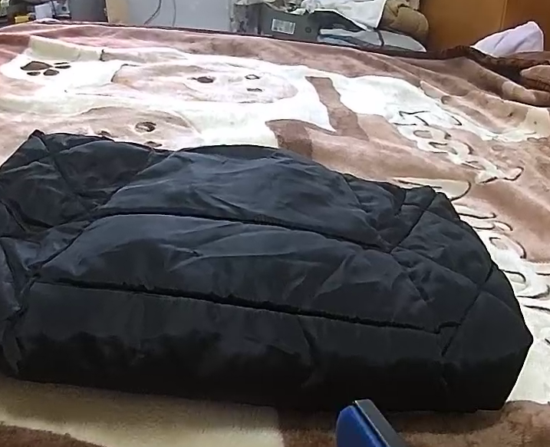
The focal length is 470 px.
What's the camera depth reading for the point at [271, 153] (cm)? 46.9 cm
Taking depth into account, what's the distance between the point at [369, 157] and the point at [462, 57] (cm)? 89.1 cm
In this picture, how far from the camera is the point at [441, 318] (cm)? 36.6 cm
